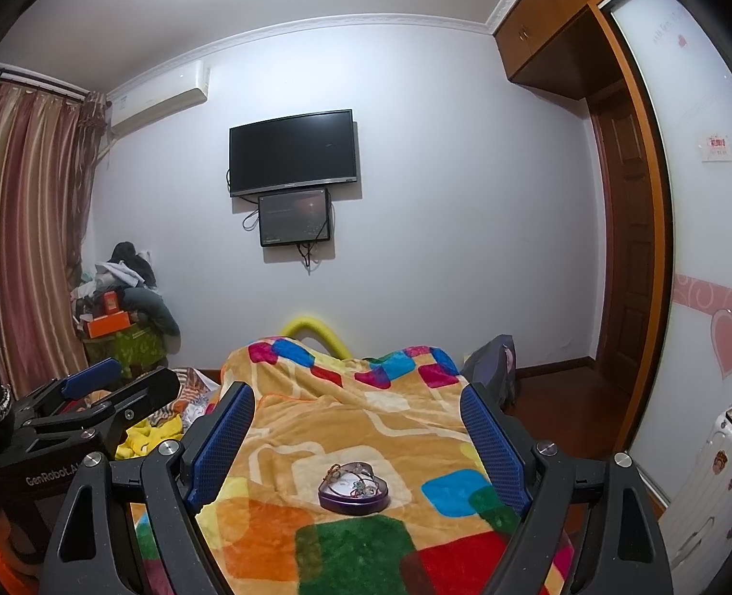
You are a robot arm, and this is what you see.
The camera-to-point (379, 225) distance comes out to 1.61 m.
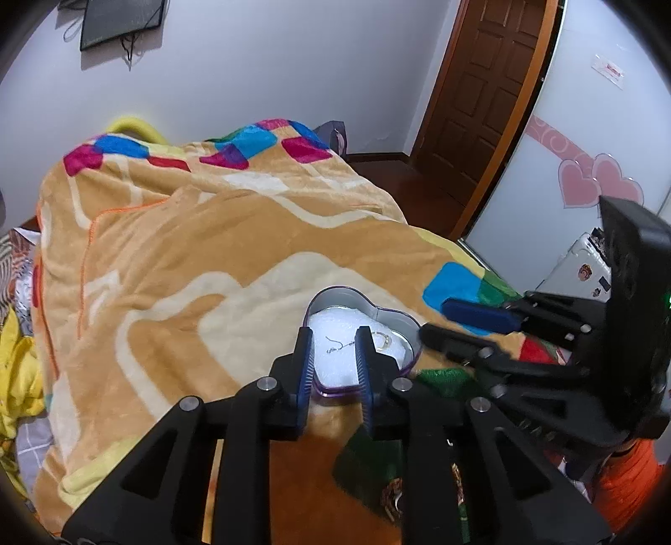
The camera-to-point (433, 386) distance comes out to 0.19 m.
